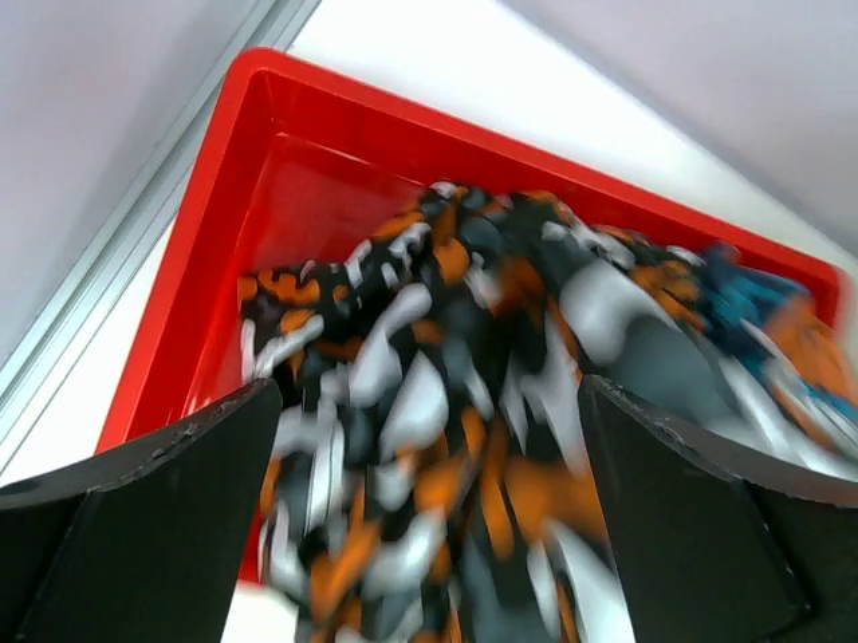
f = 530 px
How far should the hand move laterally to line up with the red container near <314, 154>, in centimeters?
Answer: 8.3 left
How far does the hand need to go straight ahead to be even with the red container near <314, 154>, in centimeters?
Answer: 25.3
